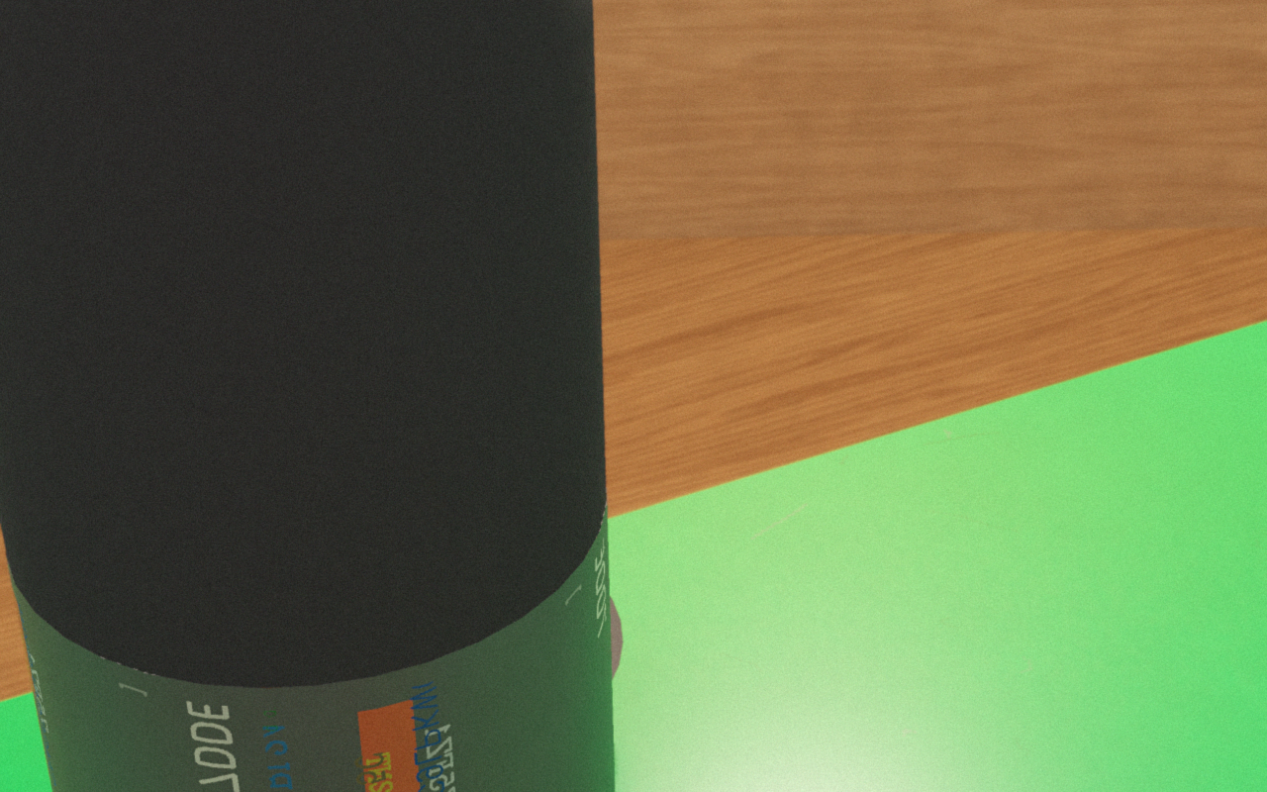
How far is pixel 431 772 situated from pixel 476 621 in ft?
0.08

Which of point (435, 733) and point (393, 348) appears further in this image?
point (435, 733)

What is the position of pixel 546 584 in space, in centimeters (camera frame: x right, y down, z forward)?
(-1.2, 2.6, 32.5)

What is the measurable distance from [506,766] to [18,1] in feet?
0.41

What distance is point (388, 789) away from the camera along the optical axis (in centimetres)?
32.3

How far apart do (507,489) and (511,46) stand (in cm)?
6.0

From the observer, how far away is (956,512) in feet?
2.00

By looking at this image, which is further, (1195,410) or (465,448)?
(1195,410)

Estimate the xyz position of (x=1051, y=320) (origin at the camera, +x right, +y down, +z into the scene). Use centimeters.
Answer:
(43.7, -7.9, 245.4)

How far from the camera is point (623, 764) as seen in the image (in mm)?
529

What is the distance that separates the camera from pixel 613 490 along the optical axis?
2.20 metres

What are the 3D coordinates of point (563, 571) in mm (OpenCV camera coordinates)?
(-10, 25, 328)

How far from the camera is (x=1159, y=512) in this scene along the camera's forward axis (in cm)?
60.8

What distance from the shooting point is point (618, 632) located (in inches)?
21.05

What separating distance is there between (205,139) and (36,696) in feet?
0.37

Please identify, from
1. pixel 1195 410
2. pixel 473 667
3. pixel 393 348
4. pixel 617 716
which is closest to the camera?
pixel 393 348

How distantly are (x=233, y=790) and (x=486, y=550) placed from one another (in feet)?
0.16

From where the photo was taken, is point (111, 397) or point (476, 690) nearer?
point (111, 397)

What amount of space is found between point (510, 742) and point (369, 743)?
0.02 m

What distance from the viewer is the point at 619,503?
7.168 feet

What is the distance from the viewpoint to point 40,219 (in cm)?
28.0

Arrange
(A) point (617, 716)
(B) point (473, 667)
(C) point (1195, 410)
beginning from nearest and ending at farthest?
(B) point (473, 667)
(A) point (617, 716)
(C) point (1195, 410)

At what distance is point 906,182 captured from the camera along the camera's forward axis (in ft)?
8.48
